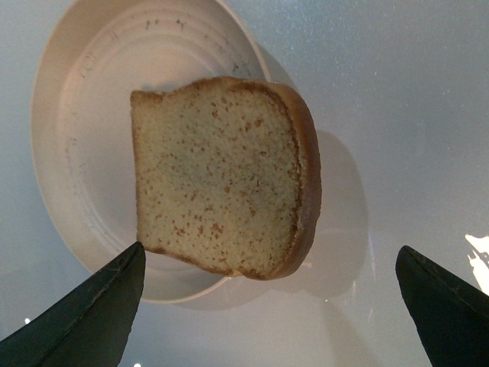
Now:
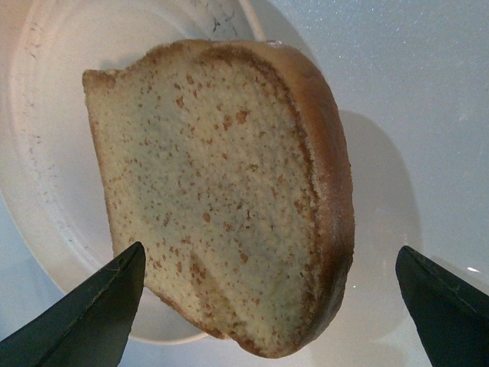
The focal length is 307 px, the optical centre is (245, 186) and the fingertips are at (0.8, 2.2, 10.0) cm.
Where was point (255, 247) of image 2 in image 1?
[261, 203]
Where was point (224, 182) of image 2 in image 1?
[242, 164]
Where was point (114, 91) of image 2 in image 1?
[160, 106]
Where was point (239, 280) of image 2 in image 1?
[248, 228]
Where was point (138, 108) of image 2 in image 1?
[179, 118]
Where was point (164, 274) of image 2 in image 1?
[186, 238]
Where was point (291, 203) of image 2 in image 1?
[285, 172]
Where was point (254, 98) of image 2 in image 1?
[266, 112]
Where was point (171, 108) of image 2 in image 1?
[207, 118]
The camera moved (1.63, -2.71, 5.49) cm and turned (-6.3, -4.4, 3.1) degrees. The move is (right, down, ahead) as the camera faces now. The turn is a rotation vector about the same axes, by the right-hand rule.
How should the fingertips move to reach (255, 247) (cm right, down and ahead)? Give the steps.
In image 1: (261, 203)
Lens distortion: small
With the camera's turn undone = (261, 203) rotated by (6.3, 4.4, -3.1) degrees = (285, 168)
Disparity in y = 168 - 247 = -79 px
Pixels from centre = 168 - 186 = -18 px
Depth = (focal length × move down - pixels from centre × move ahead) / disparity = (307 × (-2.71) - (-18) × 5.49) / (-79) = (-831.97 - (-98.82)) / (-79) = -733.15 / (-79) = 9.3 cm
Right of the camera = (x - centre x) × depth / focal length = (255 - 245) × 9.3 / 307 = 0.3 cm
Down from the camera = (y - centre y) × depth / focal length = (247 - 186) × 9.3 / 307 = 1.8 cm
From the fingertips = (right, down, depth) - fingertips = (0.3, 1.8, 9.3) - (0.8, 2.2, 10.0) = (-0.5, -0.4, -0.7) cm
Would closing now pinch that exact spot? yes
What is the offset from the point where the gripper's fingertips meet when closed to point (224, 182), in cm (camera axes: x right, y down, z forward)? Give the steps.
In image 1: (242, 164)
Lens distortion: small
With the camera's turn undone = (242, 164) rotated by (6.3, 4.4, -3.1) degrees = (264, 129)
Disparity in y = 129 - 182 = -53 px
Pixels from centre = 129 - 186 = -57 px
Depth = (focal length × move down - pixels from centre × move ahead) / disparity = (307 × (-2.71) - (-57) × 5.49) / (-53) = (-831.97 - (-312.93)) / (-53) = -519.04 / (-53) = 9.8 cm
Right of the camera = (x - centre x) × depth / focal length = (224 - 245) × 9.8 / 307 = -0.7 cm
Down from the camera = (y - centre y) × depth / focal length = (182 - 186) × 9.8 / 307 = -0.1 cm
From the fingertips = (right, down, depth) - fingertips = (-0.7, -0.1, 9.8) - (0.8, 2.2, 10.0) = (-1.5, -2.3, -0.2) cm
Would closing now pinch that exact spot? no
